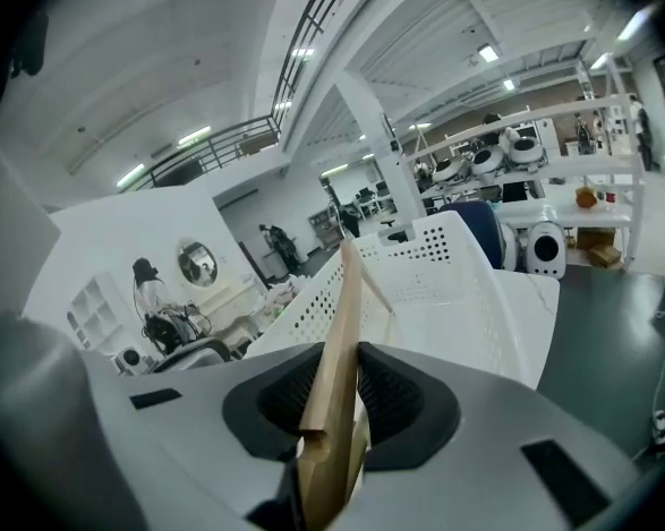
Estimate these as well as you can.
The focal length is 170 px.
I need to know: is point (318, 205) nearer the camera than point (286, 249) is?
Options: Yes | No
No
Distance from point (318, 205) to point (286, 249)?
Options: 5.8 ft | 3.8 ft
5.8 ft
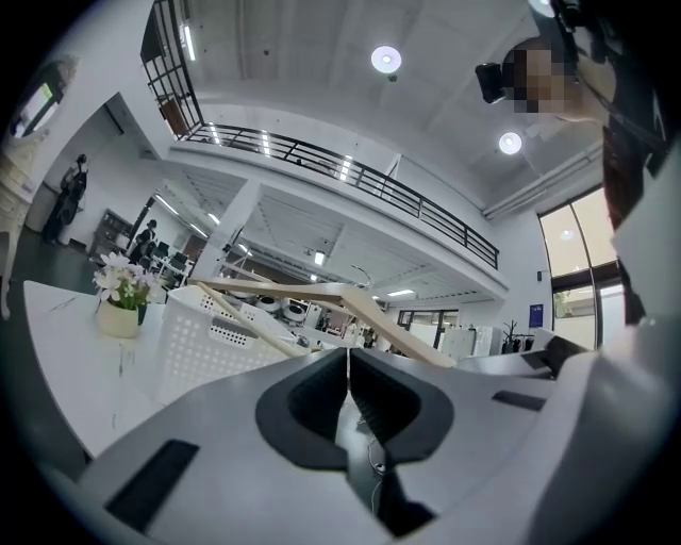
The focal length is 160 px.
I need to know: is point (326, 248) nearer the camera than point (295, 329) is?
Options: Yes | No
No
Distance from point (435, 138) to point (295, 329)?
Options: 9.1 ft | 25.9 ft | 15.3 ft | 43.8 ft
15.3 ft
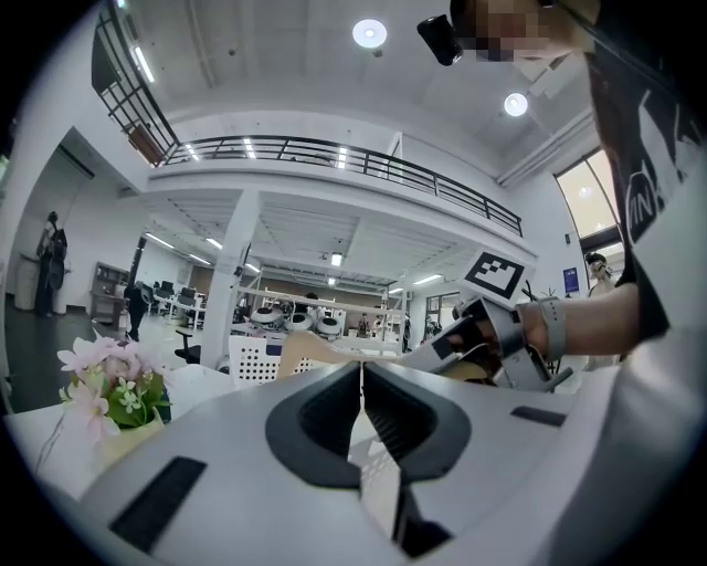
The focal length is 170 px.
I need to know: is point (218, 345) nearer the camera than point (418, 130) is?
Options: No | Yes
Yes
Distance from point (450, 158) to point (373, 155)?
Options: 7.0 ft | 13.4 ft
7.0 ft
